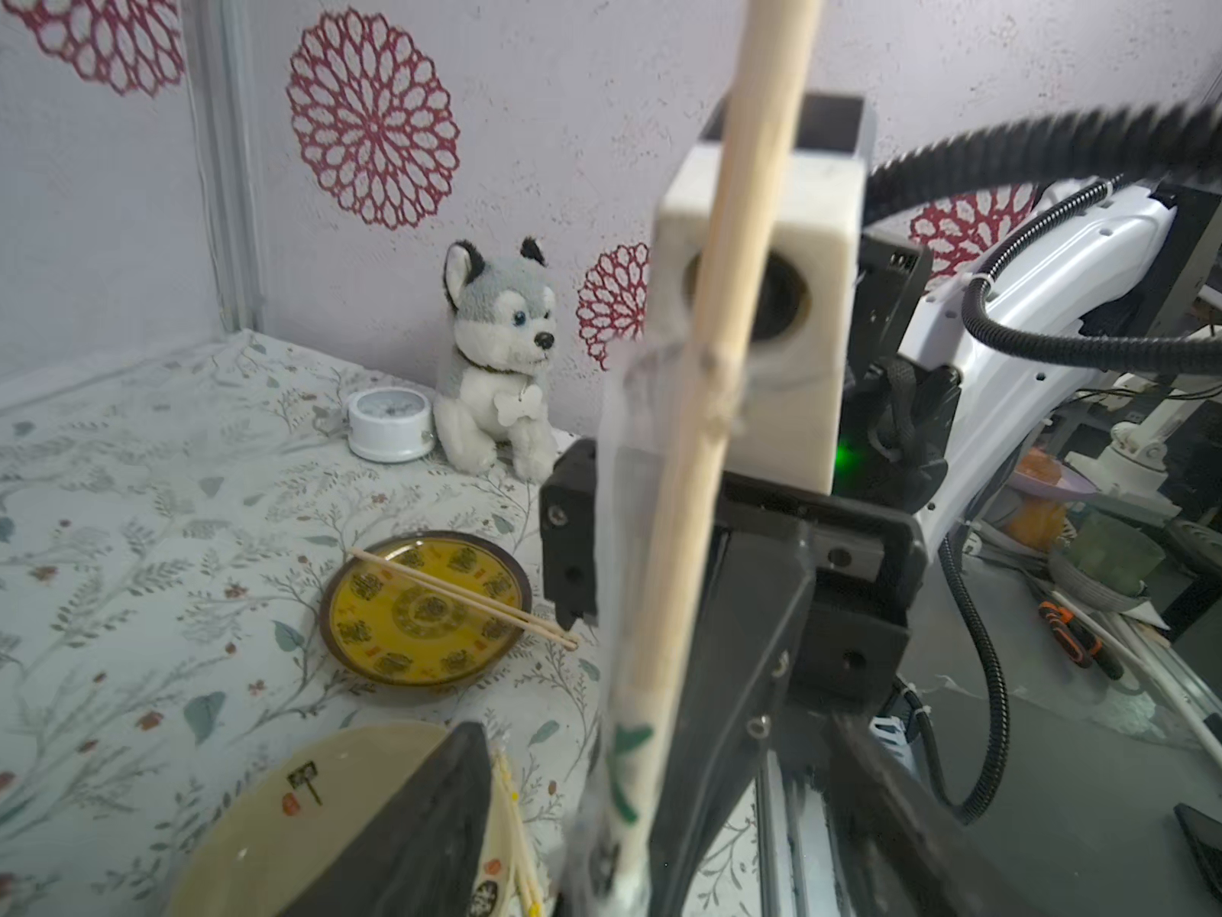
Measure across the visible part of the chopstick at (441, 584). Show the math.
Real size ≈ 20.0 cm
Edges: (353, 547), (578, 643)
Apparent size = sqrt((578 - 353)^2 + (643 - 547)^2) = 245 px
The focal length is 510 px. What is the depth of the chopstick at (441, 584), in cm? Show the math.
Depth = focal length * real size / apparent size = 510 * 20.0 / 245 = 41.6 cm
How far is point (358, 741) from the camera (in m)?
0.313
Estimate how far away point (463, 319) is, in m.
0.493
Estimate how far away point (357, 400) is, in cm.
55.2
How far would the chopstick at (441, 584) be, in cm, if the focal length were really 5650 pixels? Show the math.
Depth = focal length * real size / apparent size = 5650 * 20.0 / 245 = 461.2 cm
